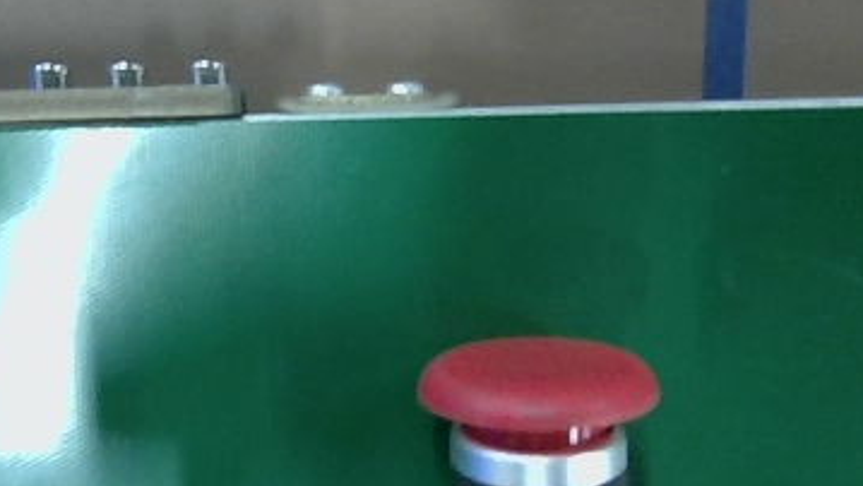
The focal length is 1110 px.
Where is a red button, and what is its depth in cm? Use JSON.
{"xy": [549, 395], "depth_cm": 18.9}
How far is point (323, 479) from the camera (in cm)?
21.1
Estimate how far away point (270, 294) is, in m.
0.21
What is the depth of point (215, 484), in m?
0.21
